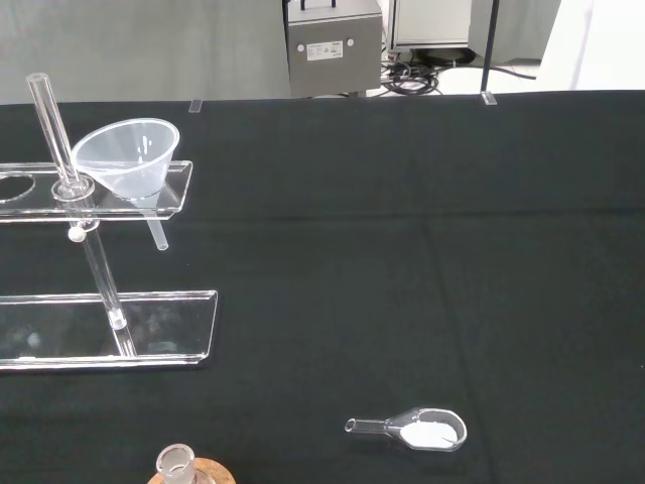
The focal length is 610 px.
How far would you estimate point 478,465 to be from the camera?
1.772 feet

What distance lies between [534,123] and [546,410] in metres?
0.56

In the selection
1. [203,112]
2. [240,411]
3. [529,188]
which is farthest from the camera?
[203,112]

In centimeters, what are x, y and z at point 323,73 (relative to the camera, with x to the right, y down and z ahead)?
(-0.7, -47.5, 172.1)

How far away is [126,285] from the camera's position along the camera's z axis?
711mm

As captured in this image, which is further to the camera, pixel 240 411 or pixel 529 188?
pixel 529 188

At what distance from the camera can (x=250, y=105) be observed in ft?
3.43

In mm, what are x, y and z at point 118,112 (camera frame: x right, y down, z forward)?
(-343, -217, 1025)

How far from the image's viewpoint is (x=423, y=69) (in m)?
2.62

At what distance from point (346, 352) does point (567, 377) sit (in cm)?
22.0

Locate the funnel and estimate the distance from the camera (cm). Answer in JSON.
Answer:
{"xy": [127, 157], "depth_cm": 55.0}

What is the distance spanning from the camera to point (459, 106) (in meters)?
1.04

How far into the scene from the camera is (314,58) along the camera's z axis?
168.8 cm

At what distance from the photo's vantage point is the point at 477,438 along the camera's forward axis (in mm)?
561

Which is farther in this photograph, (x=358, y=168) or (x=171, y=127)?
(x=358, y=168)

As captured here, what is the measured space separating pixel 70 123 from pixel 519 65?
75.29 inches

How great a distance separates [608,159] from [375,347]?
51.2 cm

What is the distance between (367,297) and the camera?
2.284 ft
